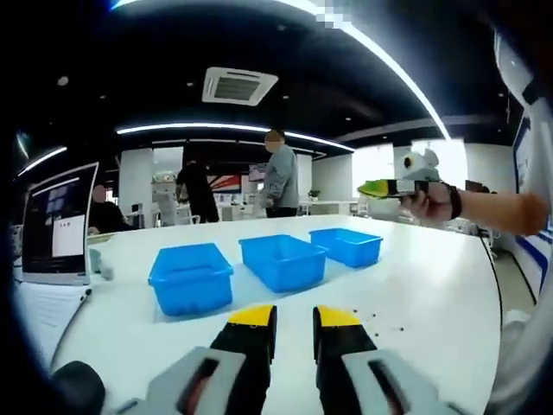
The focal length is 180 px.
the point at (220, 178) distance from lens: 15.7 feet
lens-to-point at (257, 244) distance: 1.4 feet
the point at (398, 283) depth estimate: 0.9 feet
